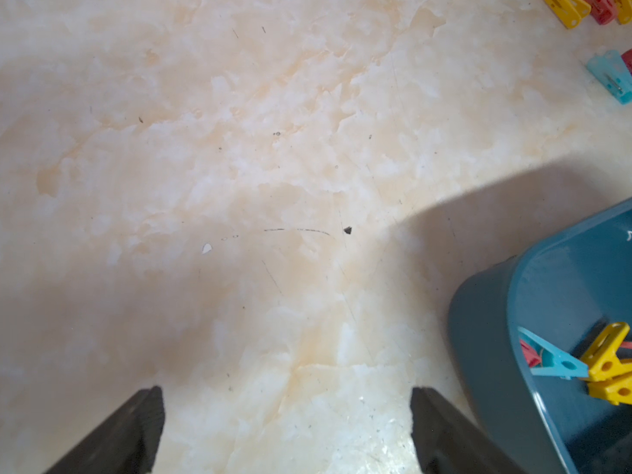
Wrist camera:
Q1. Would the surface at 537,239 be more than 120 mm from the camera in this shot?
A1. Yes.

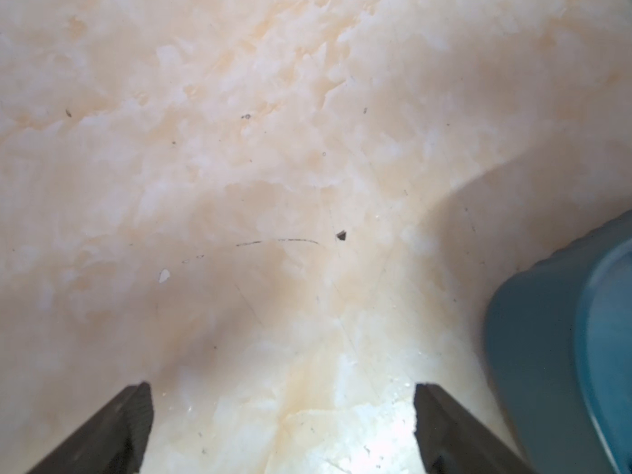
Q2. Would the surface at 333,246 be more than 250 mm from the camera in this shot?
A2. No.

